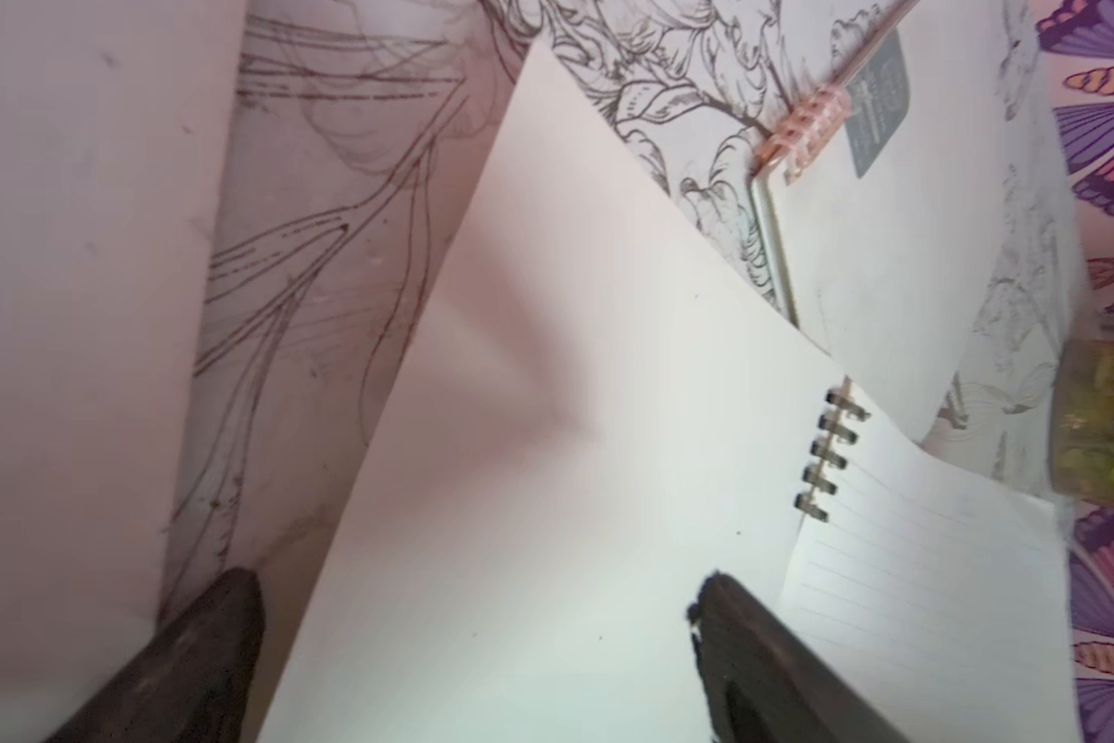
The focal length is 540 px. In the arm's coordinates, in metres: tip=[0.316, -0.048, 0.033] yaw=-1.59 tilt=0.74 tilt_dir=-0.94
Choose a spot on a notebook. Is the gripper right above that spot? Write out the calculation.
Notebook: at (588, 463)
Spot straight below the gripper: (420, 551)
Error right in the image ≈ 0.050 m
Error up in the image ≈ 0.008 m
Image right, in the arm's axes = (cos(yaw), sin(yaw)) = (cos(-1.59), sin(-1.59)) = (-0.019, -1.000)
Image up, in the arm's axes = (-sin(yaw), cos(yaw)) = (1.000, -0.019)
Move = error right × image right + error up × image up = 0.050 × (-0.019, -1.000) + 0.008 × (1.000, -0.019) = (0.007, -0.050) m
Goal = tip + move = (0.316, -0.048) + (0.007, -0.050) = (0.323, -0.098) m
Length of the move = √(0.007² + (-0.050)²) = 0.050 m
Lined up (within 0.02 m)? 0.050 ≥ 0.02, so no
